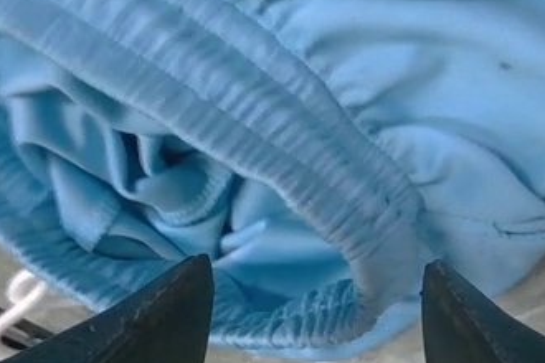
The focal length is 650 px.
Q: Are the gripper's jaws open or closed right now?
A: The gripper is open, with a wide gap between its two fingers.
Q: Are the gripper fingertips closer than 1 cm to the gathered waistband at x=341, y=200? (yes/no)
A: no
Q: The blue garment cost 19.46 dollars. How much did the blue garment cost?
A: The blue garment cost 19.46 dollars.
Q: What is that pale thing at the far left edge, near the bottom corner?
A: It looks like a white cord or string-like object, partly cut off by the edge of the picture.
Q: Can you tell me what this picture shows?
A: A close-up of a light blue garment with a gathered elastic waistband lying on a surface, with two dark gripper fingers at the bottom of the view.
